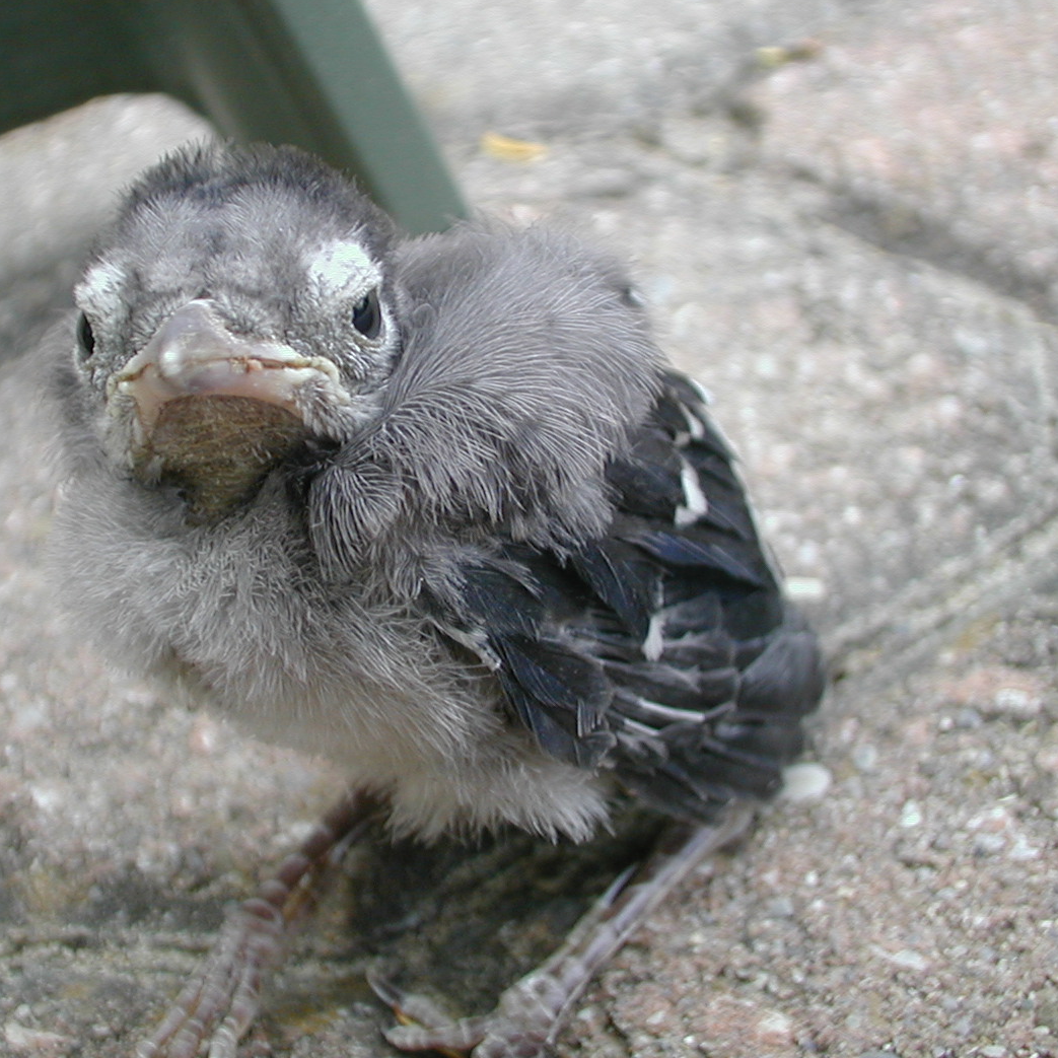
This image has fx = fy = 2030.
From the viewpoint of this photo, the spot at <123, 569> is 24.8 cm away.
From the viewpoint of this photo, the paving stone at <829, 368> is 32.0 cm away.
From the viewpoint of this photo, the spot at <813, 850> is 26.6 cm away.
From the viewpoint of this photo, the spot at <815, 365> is 32.1 cm away.
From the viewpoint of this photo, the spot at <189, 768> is 28.3 cm away.
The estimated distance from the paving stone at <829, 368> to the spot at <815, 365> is 0.2 cm.
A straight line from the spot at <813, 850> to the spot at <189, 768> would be 8.6 cm long.
